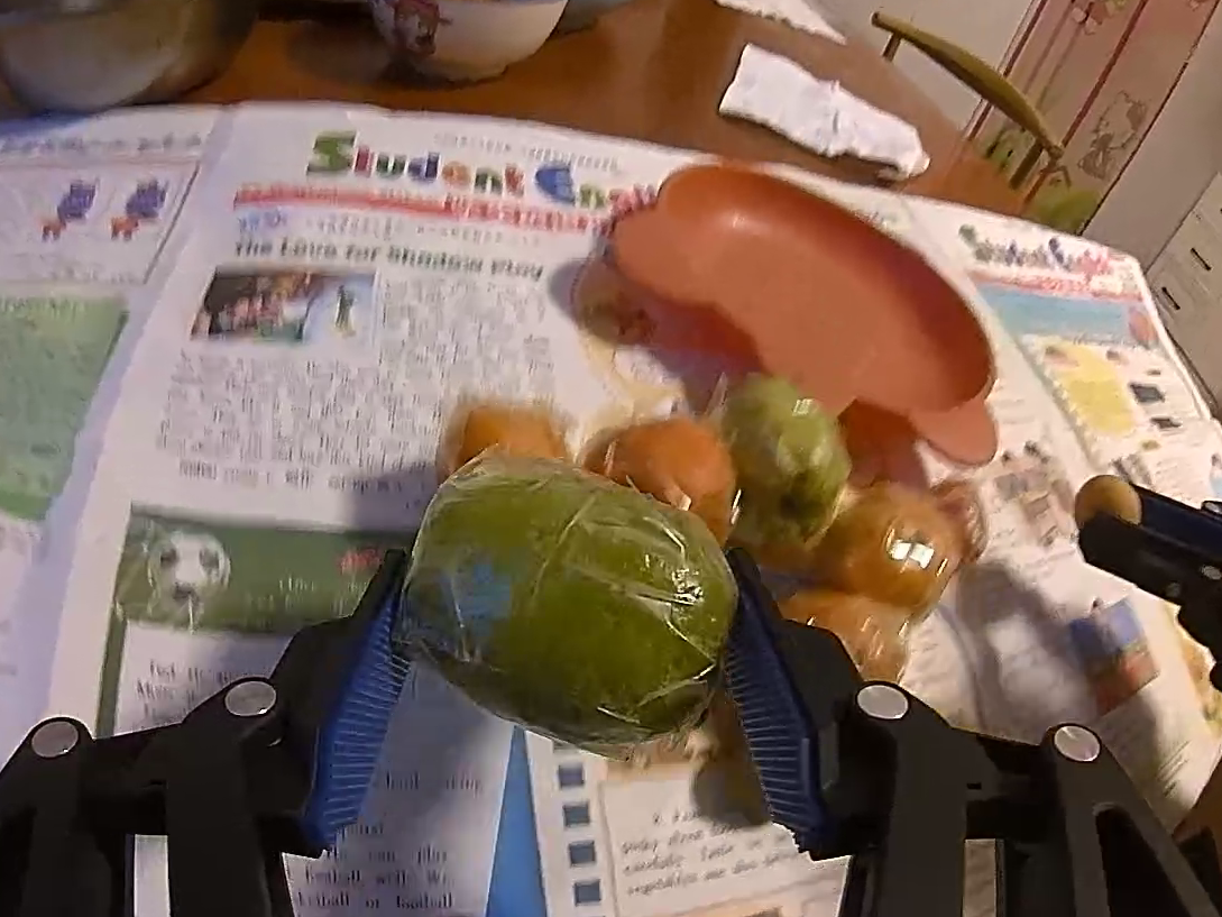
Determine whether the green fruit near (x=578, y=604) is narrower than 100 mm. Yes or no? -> yes
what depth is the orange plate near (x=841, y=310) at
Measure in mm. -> 282
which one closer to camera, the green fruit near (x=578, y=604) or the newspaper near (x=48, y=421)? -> green fruit
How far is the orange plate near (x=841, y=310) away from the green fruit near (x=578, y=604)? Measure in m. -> 0.232
